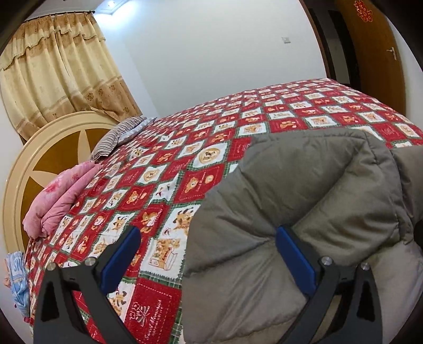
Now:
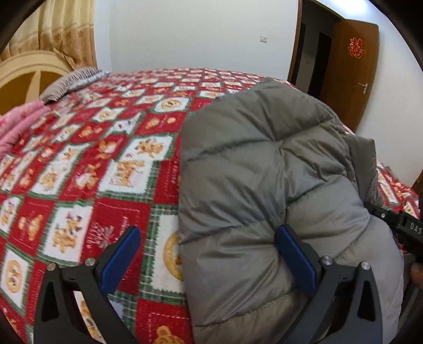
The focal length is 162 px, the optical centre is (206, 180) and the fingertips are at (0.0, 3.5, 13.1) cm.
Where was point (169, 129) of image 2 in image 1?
[206, 192]
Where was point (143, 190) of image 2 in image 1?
[176, 274]
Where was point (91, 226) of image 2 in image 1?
[132, 303]
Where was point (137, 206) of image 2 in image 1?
[170, 291]
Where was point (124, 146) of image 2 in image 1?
[163, 218]
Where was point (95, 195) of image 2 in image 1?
[137, 274]
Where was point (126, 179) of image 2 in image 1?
[163, 261]
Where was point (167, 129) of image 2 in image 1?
[204, 193]
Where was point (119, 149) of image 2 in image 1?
[158, 222]
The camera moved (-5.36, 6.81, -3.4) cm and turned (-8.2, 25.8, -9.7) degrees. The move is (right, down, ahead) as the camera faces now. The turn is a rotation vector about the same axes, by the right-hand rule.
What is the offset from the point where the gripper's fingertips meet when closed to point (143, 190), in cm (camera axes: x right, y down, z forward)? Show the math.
Same point in image 1: (176, 274)
Lens distortion: significant, but it mostly cancels in the depth
Corrected for the turn = (176, 274) rotated by (8.2, -25.8, 9.7) degrees = (76, 249)
Disparity in x = 76 - 143 = -67 px
Pixels from centre = 76 - 206 = -130 px
Depth = (focal length · move right - pixels from centre · move ahead) / disparity = (162 · (-5.36) - (-130) · (-3.4)) / (-67) = (-868.32 - 442) / (-67) = -1310.32 / (-67) = 19.6 cm
Right of the camera ≈ -8.1 cm
Down from the camera ≈ 1.2 cm
From the fingertips = (right, down, depth) - fingertips = (-8.1, 1.2, 19.6) - (0.0, 3.5, 13.1) = (-8.1, -2.3, 6.5) cm
Between the fingers? no
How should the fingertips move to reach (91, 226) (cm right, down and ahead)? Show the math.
Same point in image 1: (132, 303)
Lens distortion: too large to triangulate
Estimated depth ≈ 14.4 cm
Right of the camera ≈ -13.1 cm
Down from the camera ≈ 5.2 cm
From the fingertips = (right, down, depth) - fingertips = (-13.1, 5.2, 14.4) - (0.0, 3.5, 13.1) = (-13.1, 1.7, 1.3) cm
Between the fingers? no
